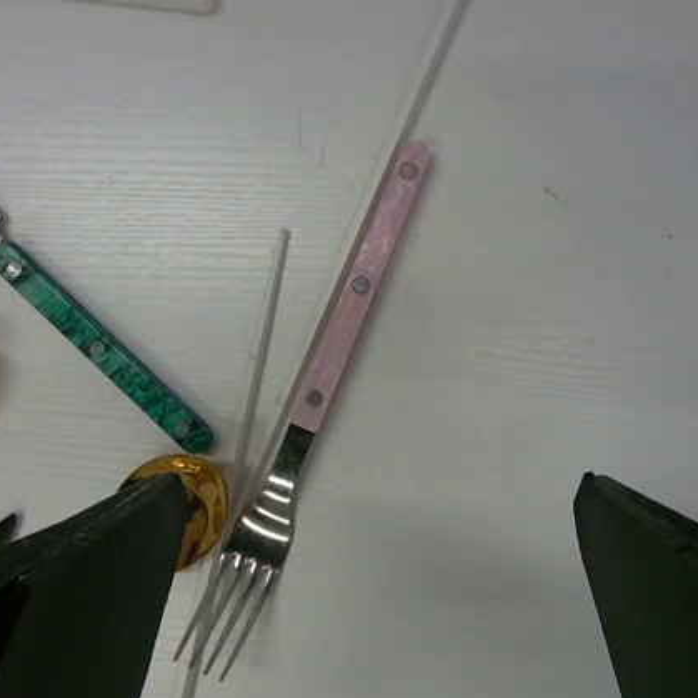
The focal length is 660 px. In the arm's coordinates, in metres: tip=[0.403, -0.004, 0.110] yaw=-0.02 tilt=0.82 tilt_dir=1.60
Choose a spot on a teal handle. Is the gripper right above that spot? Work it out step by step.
Teal handle: at (9, 259)
Going straight down, the gripper lands at: (395, 441)
Offset right in the image: about -0.151 m
Offset up in the image: about 0.073 m
Image right, in the arm's axes = (cos(yaw), sin(yaw)) = (cos(-0.02), sin(-0.02)) = (1.000, -0.020)
Image up, in the arm's axes = (-sin(yaw), cos(yaw)) = (0.020, 1.000)
Move = offset right * image right + offset up * image up = -0.151 * (1.000, -0.020) + 0.073 * (0.020, 1.000) = (-0.150, 0.076) m
Target = tip + move = (0.403, -0.004) + (-0.150, 0.076) = (0.253, 0.072) m
Distance to move = sqrt((-0.150)^2 + 0.076^2) = 0.168 m
Lined up (within 0.02 m)? 0.168 >= 0.02, so no
